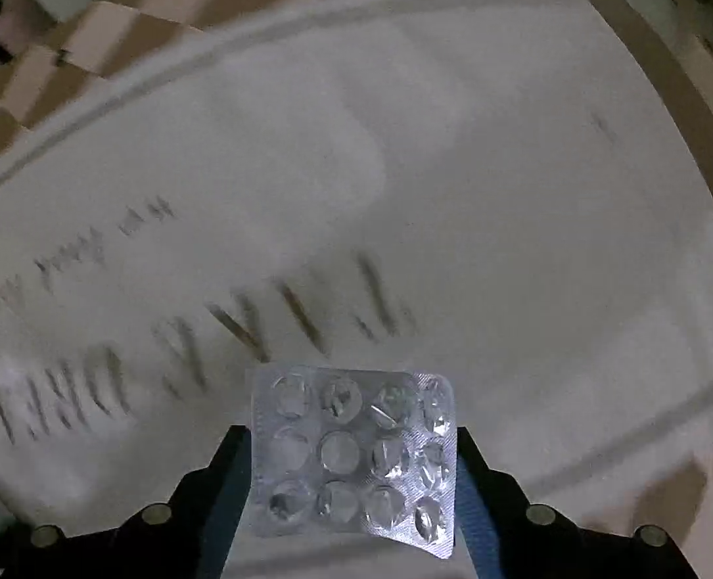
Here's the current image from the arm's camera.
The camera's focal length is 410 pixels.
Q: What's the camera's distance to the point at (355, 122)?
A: 164 mm
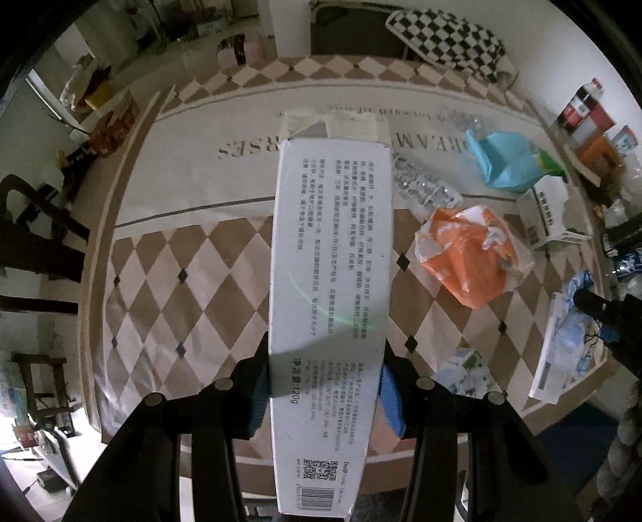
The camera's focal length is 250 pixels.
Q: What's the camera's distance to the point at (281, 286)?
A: 94 mm
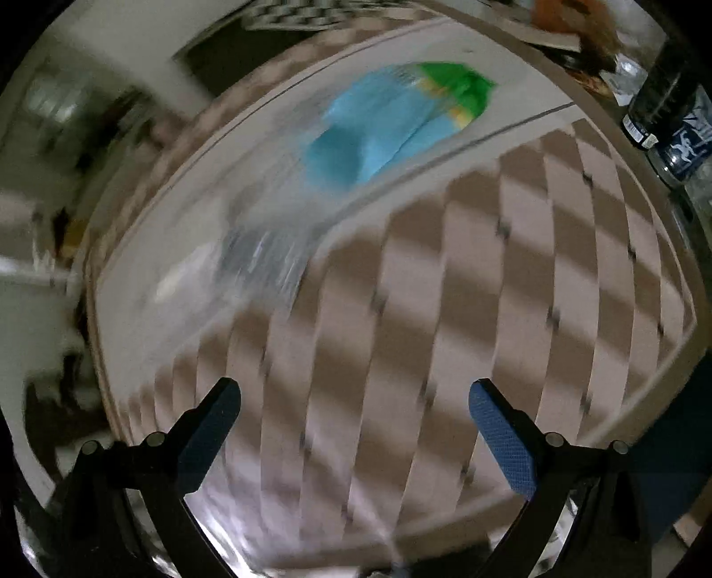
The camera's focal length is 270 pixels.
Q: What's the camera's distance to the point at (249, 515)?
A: 246 mm
